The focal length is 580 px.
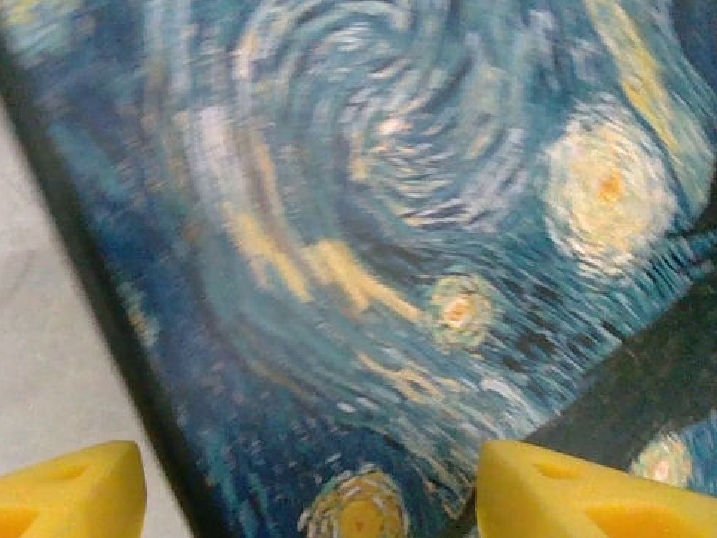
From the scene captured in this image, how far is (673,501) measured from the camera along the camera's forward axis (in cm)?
7.5

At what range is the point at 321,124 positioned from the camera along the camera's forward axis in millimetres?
79

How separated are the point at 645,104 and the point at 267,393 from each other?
8.4cm

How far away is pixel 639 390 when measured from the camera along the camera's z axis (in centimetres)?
10.7

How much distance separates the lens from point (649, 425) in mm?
109

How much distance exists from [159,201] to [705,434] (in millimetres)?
107

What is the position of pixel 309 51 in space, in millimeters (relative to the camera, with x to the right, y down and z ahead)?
(-7, -30, 79)

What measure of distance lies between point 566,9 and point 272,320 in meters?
0.071

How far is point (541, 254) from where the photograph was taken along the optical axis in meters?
0.096

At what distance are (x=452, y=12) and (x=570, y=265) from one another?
0.148 feet

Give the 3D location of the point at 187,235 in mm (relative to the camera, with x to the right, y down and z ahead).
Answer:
(-22, -4, 73)

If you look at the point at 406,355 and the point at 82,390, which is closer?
the point at 406,355

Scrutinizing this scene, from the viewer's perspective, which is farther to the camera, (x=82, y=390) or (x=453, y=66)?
(x=82, y=390)

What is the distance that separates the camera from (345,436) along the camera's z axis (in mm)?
82

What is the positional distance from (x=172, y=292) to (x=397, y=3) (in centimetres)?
5.2

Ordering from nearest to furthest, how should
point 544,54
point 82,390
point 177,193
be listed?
point 177,193, point 544,54, point 82,390

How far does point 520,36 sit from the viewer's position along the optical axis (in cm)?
9.4

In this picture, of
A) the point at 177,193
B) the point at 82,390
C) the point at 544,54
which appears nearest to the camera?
the point at 177,193

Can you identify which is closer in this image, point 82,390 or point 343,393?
point 343,393

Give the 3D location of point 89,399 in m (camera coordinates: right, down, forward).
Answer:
(-0.070, 0.034, 0.147)

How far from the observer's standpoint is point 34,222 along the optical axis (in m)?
0.141

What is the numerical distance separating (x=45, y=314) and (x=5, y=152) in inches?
1.67

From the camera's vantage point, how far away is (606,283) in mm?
104
